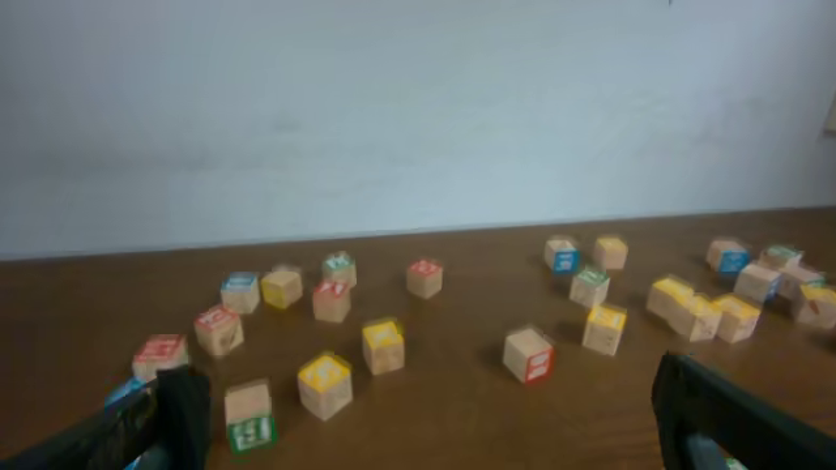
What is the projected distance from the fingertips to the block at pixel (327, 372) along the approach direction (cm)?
18 cm
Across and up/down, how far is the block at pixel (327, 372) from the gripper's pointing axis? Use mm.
72 mm to the left, then 171 mm down
